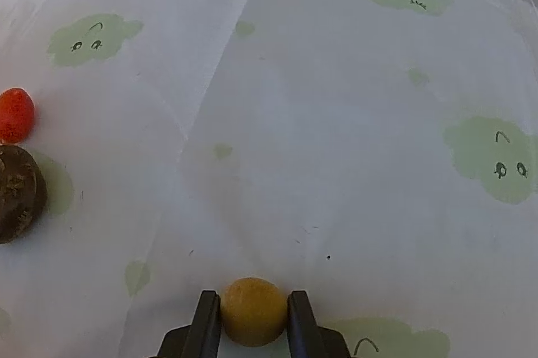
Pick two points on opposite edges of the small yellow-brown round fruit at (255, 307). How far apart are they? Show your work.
True size ≈ 2.4 cm
Edge pixels: (255, 277), (255, 347)
Size in the image = 347 - 277 = 70 px
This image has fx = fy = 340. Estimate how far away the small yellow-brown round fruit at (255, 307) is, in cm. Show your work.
Depth = focal length × true size / size in the image = 340 × 2.4 / 70 = 11.7 cm
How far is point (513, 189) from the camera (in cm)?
12.7
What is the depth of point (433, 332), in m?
0.11
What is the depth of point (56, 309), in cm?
12.5
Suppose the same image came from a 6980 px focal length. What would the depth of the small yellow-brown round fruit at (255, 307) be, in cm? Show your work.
Depth = focal length × true size / size in the image = 6980 × 2.4 / 70 = 239.3 cm
